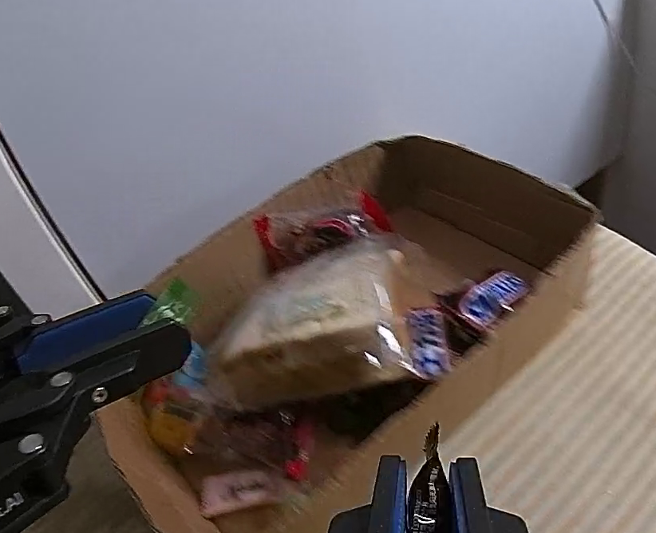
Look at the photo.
1. I'm trying to tell which is farther from the camera, the point at (361, 22) or the point at (455, 47).
The point at (455, 47)
2. Which would the camera see as farther away: the point at (407, 34) or the point at (376, 247)?
The point at (407, 34)
3. please estimate depth for the point at (436, 255)
31.2 centimetres
4. Compare the point at (100, 349) with the point at (147, 321): which one is closer to the camera?
The point at (100, 349)
